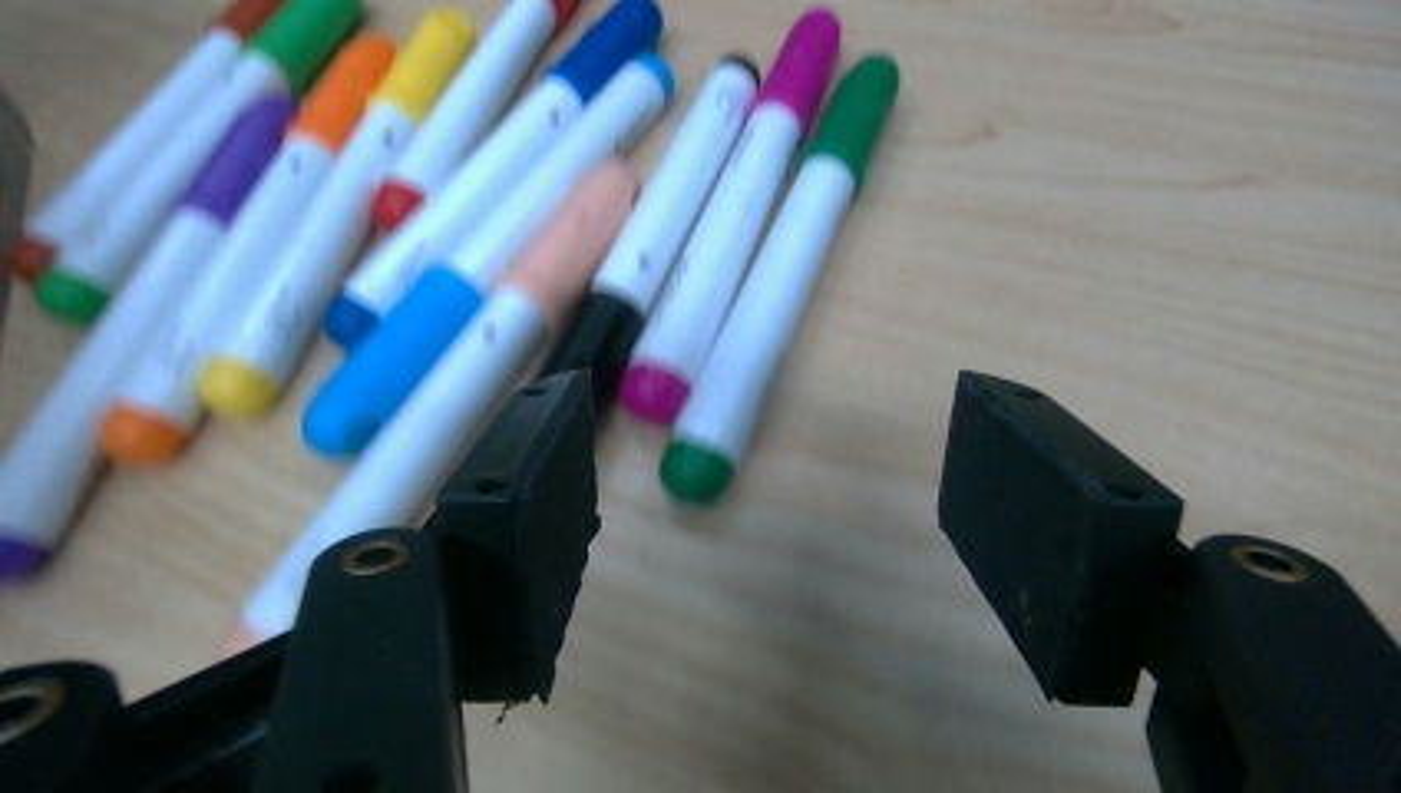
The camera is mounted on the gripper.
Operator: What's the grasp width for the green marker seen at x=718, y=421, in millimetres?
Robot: 14
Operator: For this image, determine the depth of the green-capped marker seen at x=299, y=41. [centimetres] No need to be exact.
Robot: 21
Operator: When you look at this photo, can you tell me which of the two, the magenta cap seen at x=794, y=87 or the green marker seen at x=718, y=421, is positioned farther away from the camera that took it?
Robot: magenta cap
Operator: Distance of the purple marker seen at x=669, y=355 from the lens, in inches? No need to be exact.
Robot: 6
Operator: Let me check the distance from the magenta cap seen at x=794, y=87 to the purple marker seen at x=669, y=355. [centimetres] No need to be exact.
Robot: 9
